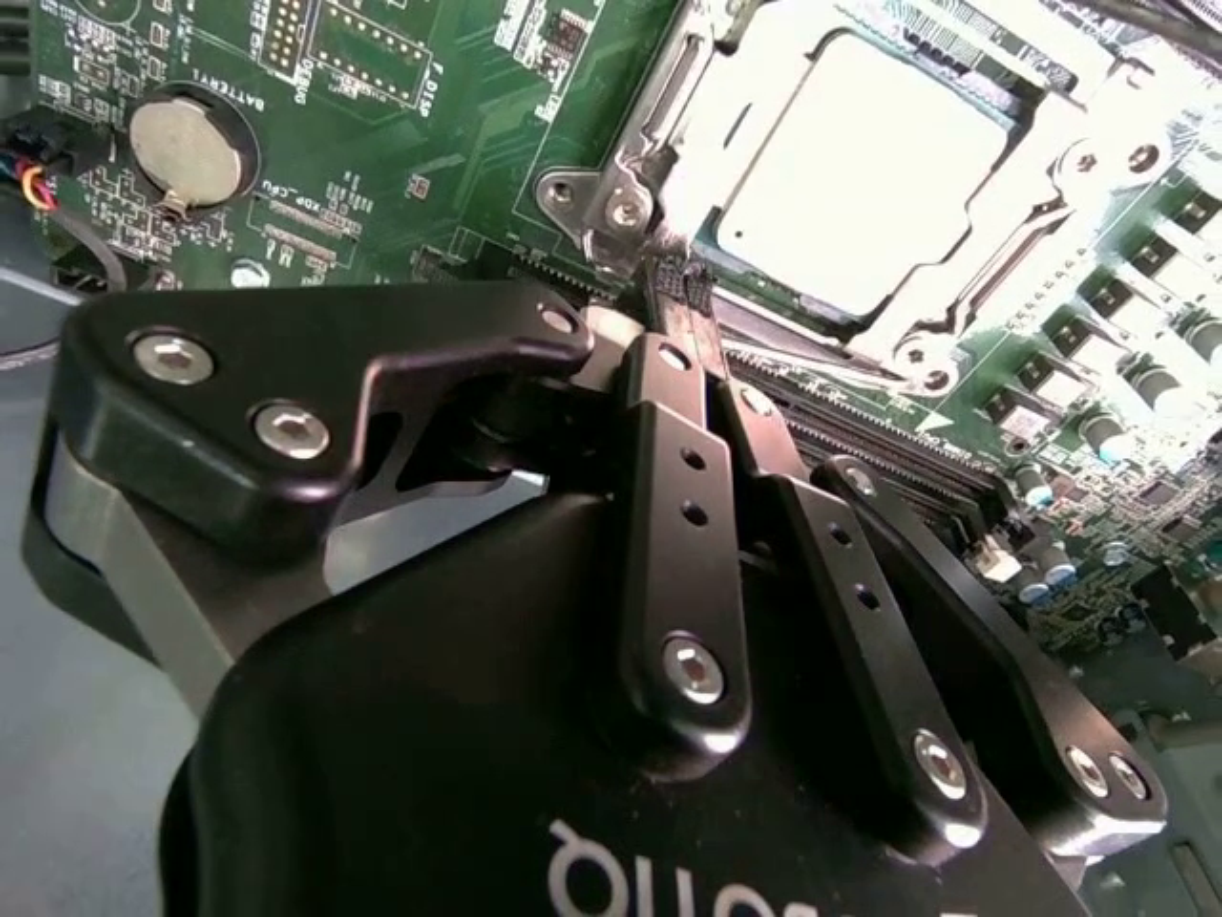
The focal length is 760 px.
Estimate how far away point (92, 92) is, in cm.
13.9
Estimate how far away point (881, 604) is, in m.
0.093
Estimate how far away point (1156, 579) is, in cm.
20.9
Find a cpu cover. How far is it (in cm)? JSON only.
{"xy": [1049, 209], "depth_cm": 14.4}
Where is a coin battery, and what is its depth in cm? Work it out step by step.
Location: (182, 151)
Endpoints: (140, 172), (246, 119)
Size in pixels = √((246 − 140)² + (172 − 119)²) = 119 px
Real size ≈ 2.3 cm
Distance = focal length × real size ÷ size in pixels = 760 × 2.3 ÷ 119 = 14.7 cm
